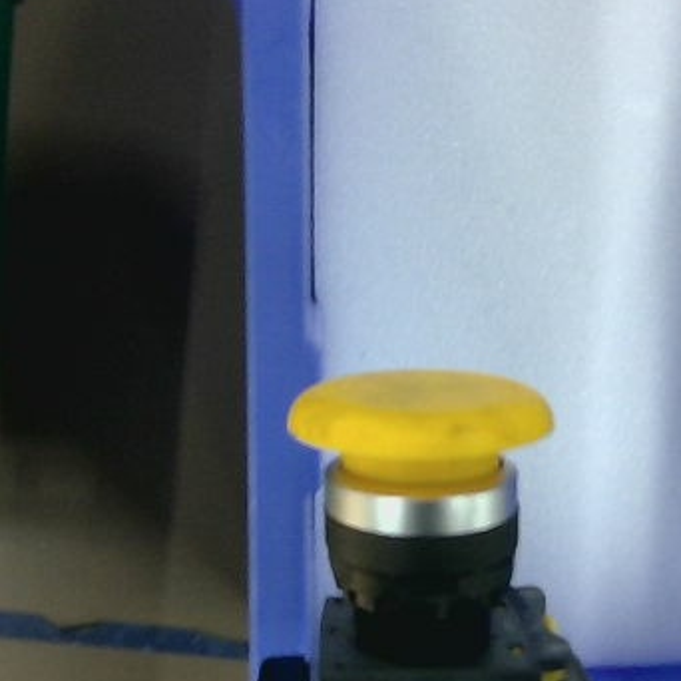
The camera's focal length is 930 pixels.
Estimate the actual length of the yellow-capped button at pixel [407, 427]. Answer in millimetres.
Looks like 40 millimetres.

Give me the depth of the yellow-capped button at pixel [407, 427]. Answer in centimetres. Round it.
About 14 centimetres from the camera.

